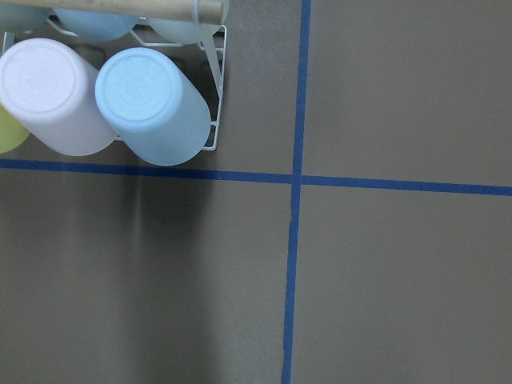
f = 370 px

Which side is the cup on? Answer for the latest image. left
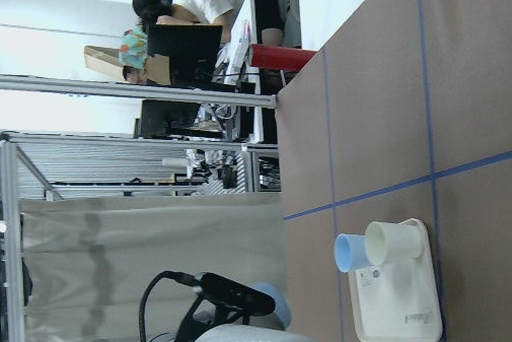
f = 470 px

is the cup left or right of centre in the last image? right
